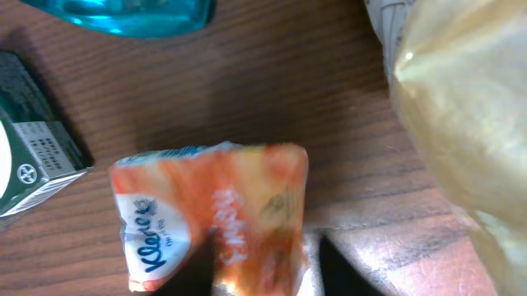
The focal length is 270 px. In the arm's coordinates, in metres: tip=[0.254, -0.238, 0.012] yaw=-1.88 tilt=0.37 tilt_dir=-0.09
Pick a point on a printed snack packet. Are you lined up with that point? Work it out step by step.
Printed snack packet: pixel (226, 189)
Spot straight below the gripper: (263, 242)
Error right in the picture ~ -0.010 m
Error up in the picture ~ 0.022 m
Picture right, in the arm's axes = (cos(yaw), sin(yaw)) = (cos(-1.88), sin(-1.88)) = (-0.304, -0.953)
Picture up, in the arm's axes = (-sin(yaw), cos(yaw)) = (0.953, -0.304)
Move = error right * picture right + error up * picture up = -0.010 * (-0.304, -0.953) + 0.022 * (0.953, -0.304) = (0.024, 0.003) m
New position = tip + move = (0.254, -0.238) + (0.024, 0.003) = (0.278, -0.235) m
Distance to move = sqrt(0.024**2 + 0.003**2) = 0.024 m
Lined up (within 0.02 m)? 0.024 >= 0.02, so no
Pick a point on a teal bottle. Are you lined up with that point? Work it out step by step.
Teal bottle: pixel (116, 23)
Spot straight below the gripper: (263, 242)
Error right in the picture ~ -0.060 m
Error up in the picture ~ 0.082 m
Picture right, in the arm's axes = (cos(yaw), sin(yaw)) = (cos(-1.88), sin(-1.88)) = (-0.304, -0.953)
Picture up, in the arm's axes = (-sin(yaw), cos(yaw)) = (0.953, -0.304)
Move = error right * picture right + error up * picture up = -0.060 * (-0.304, -0.953) + 0.082 * (0.953, -0.304) = (0.096, 0.032) m
New position = tip + move = (0.254, -0.238) + (0.096, 0.032) = (0.350, -0.206) m
Distance to move = sqrt(0.096**2 + 0.032**2) = 0.101 m
Lined up (within 0.02 m)? 0.101 >= 0.02, so no
